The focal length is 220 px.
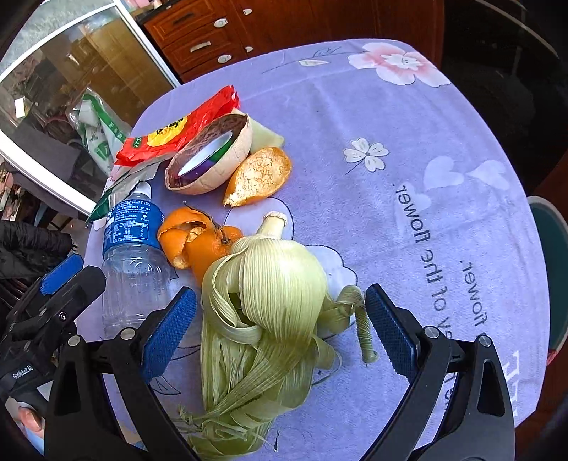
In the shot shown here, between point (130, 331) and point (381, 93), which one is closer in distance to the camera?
point (130, 331)

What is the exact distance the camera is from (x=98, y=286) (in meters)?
0.09

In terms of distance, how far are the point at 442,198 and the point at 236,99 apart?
0.24 metres

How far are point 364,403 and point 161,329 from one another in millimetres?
131

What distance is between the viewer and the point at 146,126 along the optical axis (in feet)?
1.10

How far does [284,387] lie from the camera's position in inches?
4.16

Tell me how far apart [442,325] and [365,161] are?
0.14 metres

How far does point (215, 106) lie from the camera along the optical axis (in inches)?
9.64

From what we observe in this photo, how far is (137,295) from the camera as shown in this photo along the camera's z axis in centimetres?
13.5

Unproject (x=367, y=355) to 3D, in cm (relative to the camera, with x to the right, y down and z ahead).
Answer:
(5.3, 7.8, 10.9)

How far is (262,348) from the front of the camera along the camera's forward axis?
112 mm

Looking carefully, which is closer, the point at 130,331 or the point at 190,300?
the point at 130,331

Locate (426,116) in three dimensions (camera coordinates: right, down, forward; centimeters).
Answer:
(15.6, -11.9, 17.1)

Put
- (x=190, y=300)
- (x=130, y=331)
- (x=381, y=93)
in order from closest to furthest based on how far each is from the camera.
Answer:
(x=130, y=331)
(x=190, y=300)
(x=381, y=93)

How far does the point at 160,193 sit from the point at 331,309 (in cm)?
22.3

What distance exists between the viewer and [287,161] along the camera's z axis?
0.18m

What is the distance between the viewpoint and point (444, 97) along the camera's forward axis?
0.573 feet
